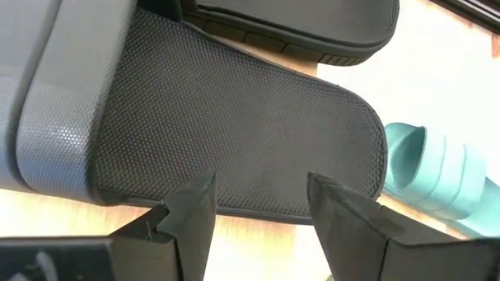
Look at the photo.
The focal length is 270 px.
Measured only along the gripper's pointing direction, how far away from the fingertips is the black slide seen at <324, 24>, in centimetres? 6.0 cm
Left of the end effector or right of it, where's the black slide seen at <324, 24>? right
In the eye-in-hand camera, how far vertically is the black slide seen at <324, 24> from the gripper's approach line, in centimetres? 6.3 cm up
